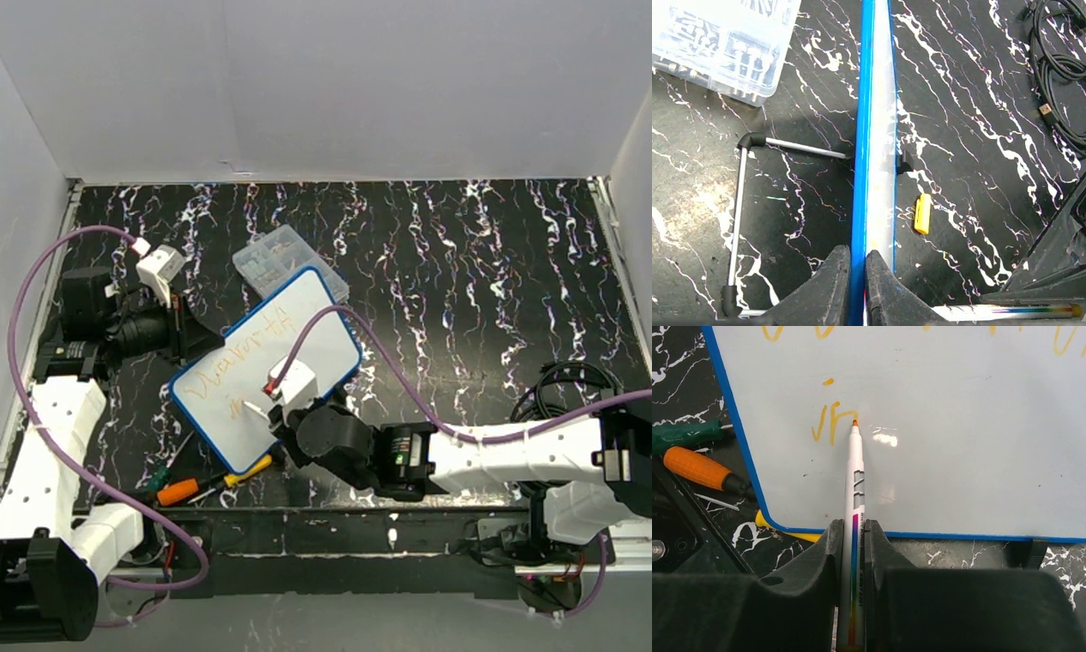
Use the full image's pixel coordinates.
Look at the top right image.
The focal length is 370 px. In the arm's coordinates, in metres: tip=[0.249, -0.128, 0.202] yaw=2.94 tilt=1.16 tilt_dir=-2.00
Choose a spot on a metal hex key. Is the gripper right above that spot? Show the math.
Metal hex key: pixel (737, 216)
Where the gripper would land: (755, 275)
Gap right in the picture ≈ -0.019 m
Gap up in the picture ≈ 0.048 m
Picture right, in the arm's axes = (cos(yaw), sin(yaw)) = (cos(2.94), sin(2.94)) = (-0.980, 0.200)
Picture up, in the arm's axes = (-sin(yaw), cos(yaw)) = (-0.200, -0.980)
Move = gap right × picture right + gap up × picture up = -0.019 × (-0.980, 0.200) + 0.048 × (-0.200, -0.980) = (0.009, -0.051) m
Goal = tip + move = (0.249, -0.128) + (0.009, -0.051) = (0.258, -0.179) m
Length of the move = √(0.009² + (-0.051)²) = 0.052 m
Lined up (within 0.02 m)? 0.052 ≥ 0.02, so no
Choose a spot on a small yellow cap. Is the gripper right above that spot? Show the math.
Small yellow cap: pixel (921, 213)
Where the gripper would land: (755, 275)
Gap right in the picture ≈ 0.165 m
Gap up in the picture ≈ 0.067 m
Picture right, in the arm's axes = (cos(yaw), sin(yaw)) = (cos(2.94), sin(2.94)) = (-0.980, 0.200)
Picture up, in the arm's axes = (-sin(yaw), cos(yaw)) = (-0.200, -0.980)
Move = gap right × picture right + gap up × picture up = 0.165 × (-0.980, 0.200) + 0.067 × (-0.200, -0.980) = (-0.175, -0.033) m
Goal = tip + move = (0.249, -0.128) + (-0.175, -0.033) = (0.074, -0.161) m
Length of the move = √((-0.175)² + (-0.033)²) = 0.178 m
Lined up (within 0.02 m)? 0.178 ≥ 0.02, so no
